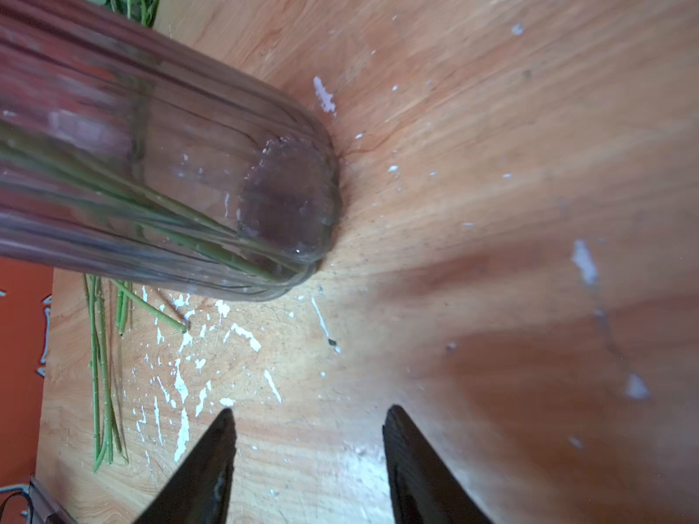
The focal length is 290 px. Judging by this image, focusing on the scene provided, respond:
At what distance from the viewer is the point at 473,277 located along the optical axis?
115mm

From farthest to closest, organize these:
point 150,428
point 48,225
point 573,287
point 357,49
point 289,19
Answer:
point 150,428 > point 289,19 > point 357,49 > point 573,287 > point 48,225

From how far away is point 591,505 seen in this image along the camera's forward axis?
0.308 feet

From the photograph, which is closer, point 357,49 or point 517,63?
point 517,63

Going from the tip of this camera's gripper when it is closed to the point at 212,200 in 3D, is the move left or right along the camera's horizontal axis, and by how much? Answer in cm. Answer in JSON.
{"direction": "left", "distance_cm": 3.5}

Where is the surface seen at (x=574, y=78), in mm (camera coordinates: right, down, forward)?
(72, -56, 104)

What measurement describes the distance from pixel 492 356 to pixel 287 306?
10.1 cm

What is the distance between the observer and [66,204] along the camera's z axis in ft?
0.23

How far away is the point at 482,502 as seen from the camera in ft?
0.35

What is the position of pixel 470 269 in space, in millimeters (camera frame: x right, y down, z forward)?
(44, 2, 116)

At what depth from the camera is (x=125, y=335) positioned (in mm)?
295

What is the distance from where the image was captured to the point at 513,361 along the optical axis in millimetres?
106

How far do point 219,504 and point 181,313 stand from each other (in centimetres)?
18.7

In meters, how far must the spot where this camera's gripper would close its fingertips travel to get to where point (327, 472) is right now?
0.07

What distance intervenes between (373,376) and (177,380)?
0.18 meters

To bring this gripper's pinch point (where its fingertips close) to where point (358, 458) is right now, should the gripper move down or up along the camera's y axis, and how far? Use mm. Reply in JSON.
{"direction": "down", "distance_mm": 33}

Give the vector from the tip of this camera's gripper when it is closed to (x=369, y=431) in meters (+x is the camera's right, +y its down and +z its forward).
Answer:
(0.021, 0.021, 0.037)

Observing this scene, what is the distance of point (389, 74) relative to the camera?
142 millimetres

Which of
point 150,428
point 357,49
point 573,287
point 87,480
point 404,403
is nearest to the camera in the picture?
point 573,287

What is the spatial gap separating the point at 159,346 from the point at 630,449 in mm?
293

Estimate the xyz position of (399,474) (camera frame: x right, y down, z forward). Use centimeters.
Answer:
(1.3, 5.6, 8.6)

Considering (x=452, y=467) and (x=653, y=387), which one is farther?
(x=452, y=467)

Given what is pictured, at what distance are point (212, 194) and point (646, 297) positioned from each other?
5.18 inches

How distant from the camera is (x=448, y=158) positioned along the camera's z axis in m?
0.12

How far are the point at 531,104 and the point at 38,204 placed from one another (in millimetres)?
155

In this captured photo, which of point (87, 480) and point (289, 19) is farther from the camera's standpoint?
point (87, 480)

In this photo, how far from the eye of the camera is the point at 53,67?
64mm
